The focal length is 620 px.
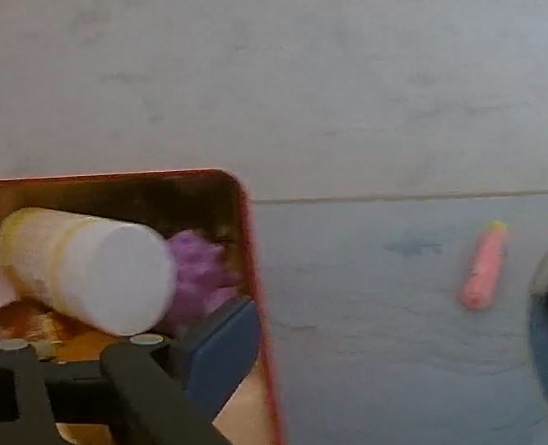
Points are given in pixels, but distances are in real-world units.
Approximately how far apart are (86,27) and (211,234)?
0.287m

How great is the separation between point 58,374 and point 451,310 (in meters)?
0.261

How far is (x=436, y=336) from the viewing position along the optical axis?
0.314m

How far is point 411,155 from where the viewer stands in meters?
0.410

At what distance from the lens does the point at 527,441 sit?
0.882ft

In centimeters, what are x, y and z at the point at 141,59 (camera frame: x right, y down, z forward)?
(-11.1, -12.7, 48.0)

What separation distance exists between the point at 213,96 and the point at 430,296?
0.222 meters

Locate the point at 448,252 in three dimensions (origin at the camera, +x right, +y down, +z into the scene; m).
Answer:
(0.102, 0.018, 0.353)

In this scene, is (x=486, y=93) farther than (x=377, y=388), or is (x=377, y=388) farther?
(x=486, y=93)

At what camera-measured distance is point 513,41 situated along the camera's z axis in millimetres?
522

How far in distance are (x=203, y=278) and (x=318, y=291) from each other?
0.082 m

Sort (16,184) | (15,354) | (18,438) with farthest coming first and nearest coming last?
(16,184), (15,354), (18,438)

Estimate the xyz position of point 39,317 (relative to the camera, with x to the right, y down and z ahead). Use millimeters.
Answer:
(-119, 48, 291)

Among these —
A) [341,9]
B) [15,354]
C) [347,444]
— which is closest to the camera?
[15,354]

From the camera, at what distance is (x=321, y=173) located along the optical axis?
0.398 meters

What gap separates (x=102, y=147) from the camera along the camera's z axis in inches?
16.14

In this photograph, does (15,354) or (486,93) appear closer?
(15,354)

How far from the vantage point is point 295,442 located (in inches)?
10.81

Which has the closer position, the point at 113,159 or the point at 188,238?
the point at 188,238

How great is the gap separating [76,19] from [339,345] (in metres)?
0.388

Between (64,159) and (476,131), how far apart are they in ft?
0.966

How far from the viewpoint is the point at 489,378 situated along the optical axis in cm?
29.5

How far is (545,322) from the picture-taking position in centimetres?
31.7
